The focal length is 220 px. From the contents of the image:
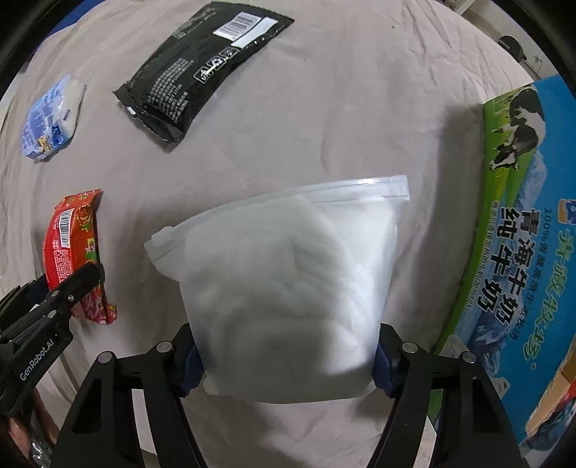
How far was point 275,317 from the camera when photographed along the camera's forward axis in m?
0.073

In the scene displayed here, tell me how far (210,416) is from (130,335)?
101 millimetres

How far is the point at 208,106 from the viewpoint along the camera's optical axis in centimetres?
10.5

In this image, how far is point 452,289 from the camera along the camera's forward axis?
0.383 feet

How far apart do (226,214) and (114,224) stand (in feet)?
0.363

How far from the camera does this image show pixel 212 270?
2.90 inches

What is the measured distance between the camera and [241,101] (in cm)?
10.4

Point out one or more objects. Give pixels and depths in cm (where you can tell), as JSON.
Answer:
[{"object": "green-and-blue milk carton box", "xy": [522, 234]}, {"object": "blue packet", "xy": [52, 119]}, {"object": "white zip-top bag", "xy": [284, 288], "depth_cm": 7.2}]

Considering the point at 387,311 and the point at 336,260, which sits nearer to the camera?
the point at 336,260

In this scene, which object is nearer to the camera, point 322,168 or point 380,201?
point 380,201

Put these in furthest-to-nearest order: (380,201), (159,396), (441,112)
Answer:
(441,112) > (380,201) > (159,396)

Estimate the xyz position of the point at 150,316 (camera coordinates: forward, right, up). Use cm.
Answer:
(13.1, -9.7, -5.1)

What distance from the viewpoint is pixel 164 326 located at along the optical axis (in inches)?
5.16

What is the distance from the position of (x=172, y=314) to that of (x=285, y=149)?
12.3 centimetres

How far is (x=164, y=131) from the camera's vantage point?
0.108 m

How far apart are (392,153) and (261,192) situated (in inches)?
2.98

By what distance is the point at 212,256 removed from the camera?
7.3 cm

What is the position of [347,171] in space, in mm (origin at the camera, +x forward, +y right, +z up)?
(109, 32, 38)
